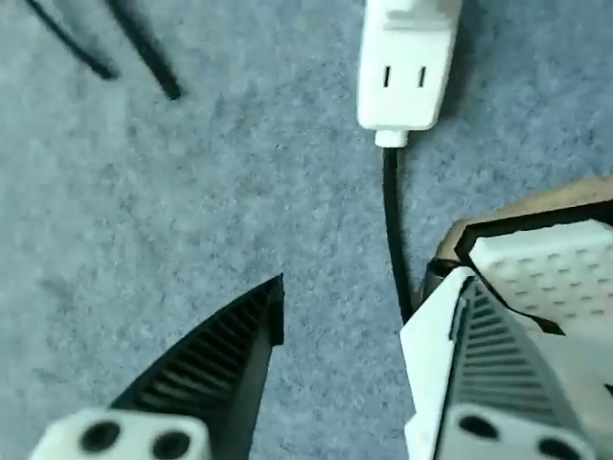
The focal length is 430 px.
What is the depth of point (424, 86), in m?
0.141
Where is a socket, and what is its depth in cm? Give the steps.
Location: (408, 68)
Endpoints: (358, 65), (448, 77)
Size in pixels = √((448 − 358)² + (77 − 65)²) = 91 px
Physical size ≈ 2.9 cm
Distance from the camera = focal length × physical size ÷ size in pixels = 430 × 2.9 ÷ 91 = 13.7 cm
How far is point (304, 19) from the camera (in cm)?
15.8
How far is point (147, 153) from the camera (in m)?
0.182
